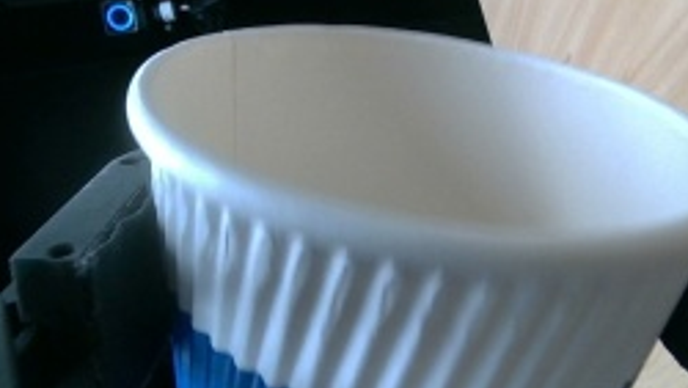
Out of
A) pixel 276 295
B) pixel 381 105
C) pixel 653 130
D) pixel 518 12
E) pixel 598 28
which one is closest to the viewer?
pixel 276 295

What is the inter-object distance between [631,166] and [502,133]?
2.4 cm

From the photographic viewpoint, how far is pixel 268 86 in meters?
0.095

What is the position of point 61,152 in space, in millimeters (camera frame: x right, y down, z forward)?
(-685, -102, 1458)

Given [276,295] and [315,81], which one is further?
[315,81]

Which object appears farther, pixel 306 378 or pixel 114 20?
pixel 114 20

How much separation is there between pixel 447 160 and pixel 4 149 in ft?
5.171

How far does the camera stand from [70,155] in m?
1.461

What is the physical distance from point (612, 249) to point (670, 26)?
0.267m

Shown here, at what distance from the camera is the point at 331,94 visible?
0.333 feet

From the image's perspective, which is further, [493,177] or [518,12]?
[518,12]

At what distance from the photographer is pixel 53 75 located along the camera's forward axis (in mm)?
1411

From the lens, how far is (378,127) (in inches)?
4.26

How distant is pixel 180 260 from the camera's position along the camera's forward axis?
0.219 ft

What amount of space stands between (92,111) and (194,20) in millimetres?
335

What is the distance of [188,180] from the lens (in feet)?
0.191

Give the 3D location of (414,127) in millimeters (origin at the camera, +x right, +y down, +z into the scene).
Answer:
(13, -12, 110)

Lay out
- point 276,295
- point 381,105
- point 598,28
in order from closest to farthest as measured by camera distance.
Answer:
point 276,295, point 381,105, point 598,28

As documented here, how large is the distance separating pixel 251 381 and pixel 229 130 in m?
0.040

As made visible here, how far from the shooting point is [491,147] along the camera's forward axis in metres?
0.108

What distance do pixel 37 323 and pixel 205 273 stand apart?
2.1cm

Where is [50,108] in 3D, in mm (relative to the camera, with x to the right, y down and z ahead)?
(-703, -206, 1430)

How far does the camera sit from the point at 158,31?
4.558ft
